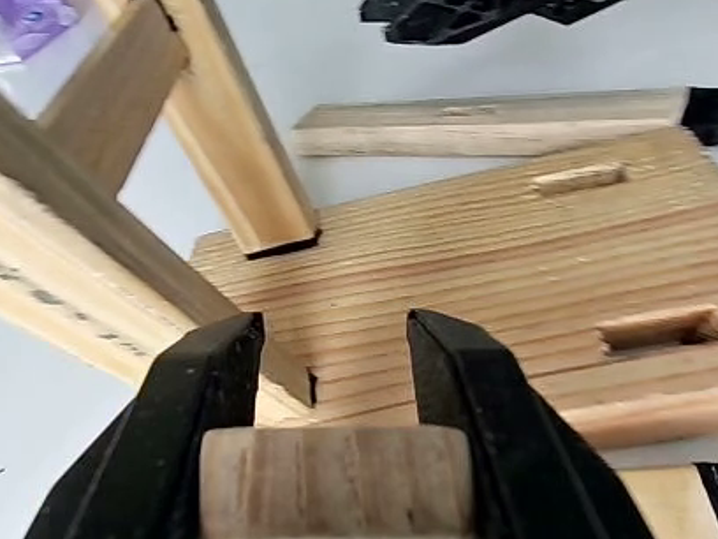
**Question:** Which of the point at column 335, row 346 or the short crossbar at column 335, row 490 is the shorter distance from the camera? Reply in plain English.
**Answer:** The short crossbar at column 335, row 490, I think.

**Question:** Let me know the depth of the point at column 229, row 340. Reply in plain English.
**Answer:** The point at column 229, row 340 sits about 0.081 meters away.

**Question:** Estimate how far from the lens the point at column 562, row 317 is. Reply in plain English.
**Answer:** 0.186 meters or so.

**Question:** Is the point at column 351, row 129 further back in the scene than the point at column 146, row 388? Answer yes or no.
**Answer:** Yes.

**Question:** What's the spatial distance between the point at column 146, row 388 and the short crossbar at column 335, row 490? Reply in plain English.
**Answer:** Somewhere around 0.029 meters.

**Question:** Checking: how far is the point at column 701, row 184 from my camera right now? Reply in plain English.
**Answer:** I'd say 0.220 meters.

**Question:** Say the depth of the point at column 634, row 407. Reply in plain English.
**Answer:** Maybe 0.161 meters.

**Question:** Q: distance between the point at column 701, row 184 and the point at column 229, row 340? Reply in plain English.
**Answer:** I'd say 0.211 meters.

